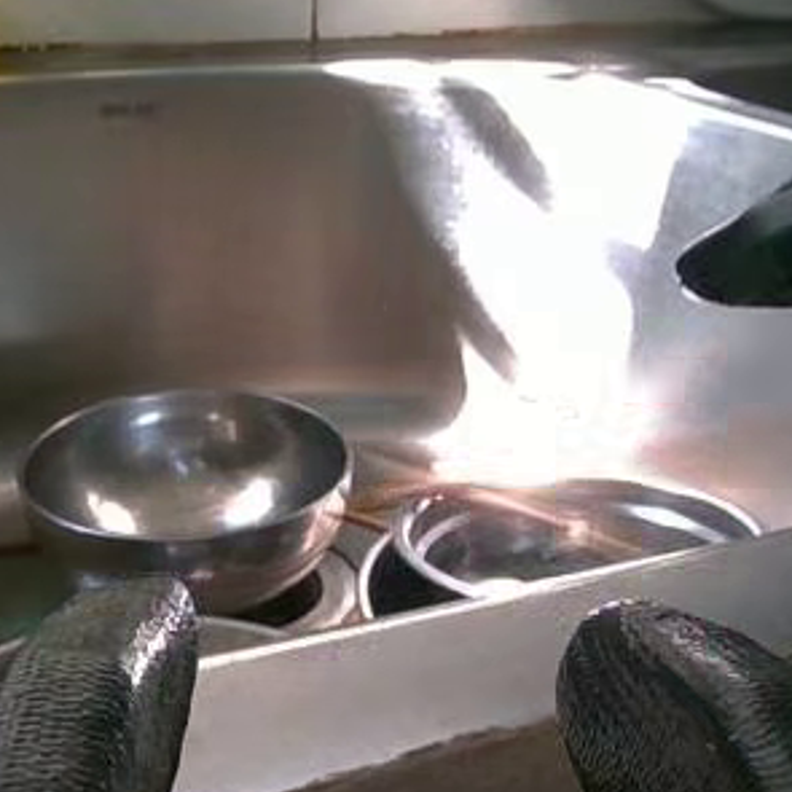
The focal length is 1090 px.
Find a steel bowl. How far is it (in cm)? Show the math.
Position in the image: (210, 489)
Endpoints: (24, 461), (340, 524)
Span in pixels = sqrt((340 - 24)^2 + (524 - 461)^2) = 322 px
Actual span: about 14.6 cm
Depth = focal length * actual span / span in pixels = 1090 * 14.6 / 322 = 49.4 cm
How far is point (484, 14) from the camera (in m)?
0.636
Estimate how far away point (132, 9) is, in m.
0.563
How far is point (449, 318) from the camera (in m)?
0.597
